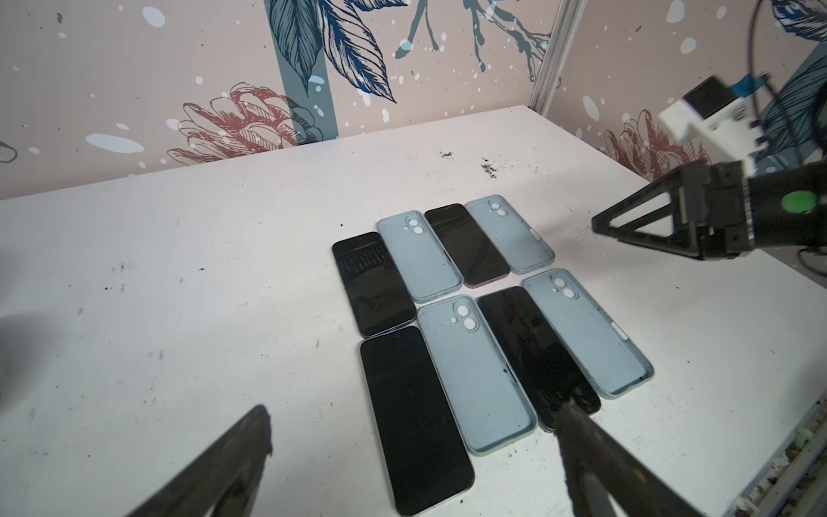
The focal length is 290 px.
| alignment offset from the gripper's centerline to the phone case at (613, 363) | right: 22.7 cm; down: 16.1 cm |
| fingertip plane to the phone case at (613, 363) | 17.3 cm |
